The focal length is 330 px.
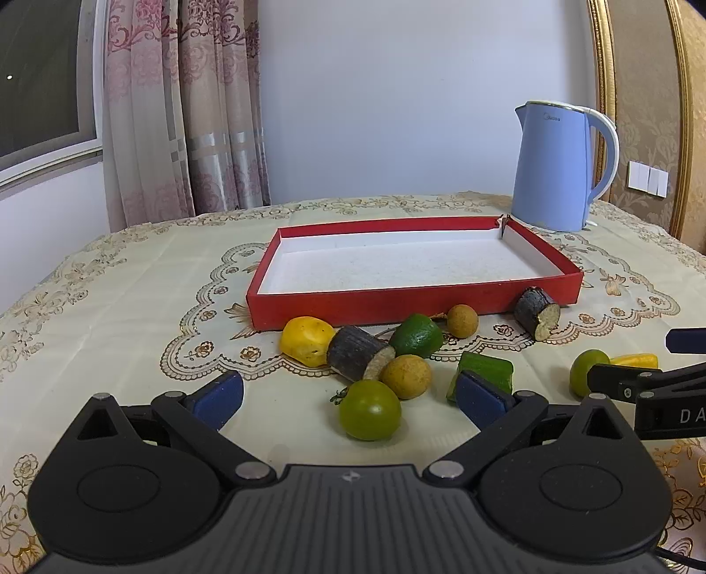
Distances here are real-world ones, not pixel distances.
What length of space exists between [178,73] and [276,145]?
601 millimetres

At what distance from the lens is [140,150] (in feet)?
2.293

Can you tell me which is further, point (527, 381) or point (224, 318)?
point (224, 318)

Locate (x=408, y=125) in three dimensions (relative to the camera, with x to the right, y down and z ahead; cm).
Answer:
(20.8, -60.6, 107.4)

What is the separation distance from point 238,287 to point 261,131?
113.8 centimetres

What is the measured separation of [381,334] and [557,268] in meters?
0.214

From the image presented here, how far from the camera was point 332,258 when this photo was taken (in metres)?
0.400

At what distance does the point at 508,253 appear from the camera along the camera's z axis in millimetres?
392

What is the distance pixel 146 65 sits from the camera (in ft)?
1.951

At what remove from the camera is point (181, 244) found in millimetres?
486

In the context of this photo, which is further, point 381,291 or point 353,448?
point 381,291

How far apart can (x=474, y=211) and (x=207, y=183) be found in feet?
2.446

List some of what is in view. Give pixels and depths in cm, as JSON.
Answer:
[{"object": "brown round fruit", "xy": [406, 375], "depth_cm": 19.5}, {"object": "dark-skinned cut stick", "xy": [357, 358], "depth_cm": 20.4}, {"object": "smaller brown ball", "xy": [463, 321], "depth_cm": 24.7}]

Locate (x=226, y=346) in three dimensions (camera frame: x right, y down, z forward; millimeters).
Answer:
(-103, 44, 258)

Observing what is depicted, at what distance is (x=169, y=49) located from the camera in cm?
63.9

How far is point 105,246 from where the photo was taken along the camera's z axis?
514 millimetres

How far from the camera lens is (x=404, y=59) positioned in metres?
0.953

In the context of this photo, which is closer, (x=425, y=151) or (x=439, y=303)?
(x=439, y=303)
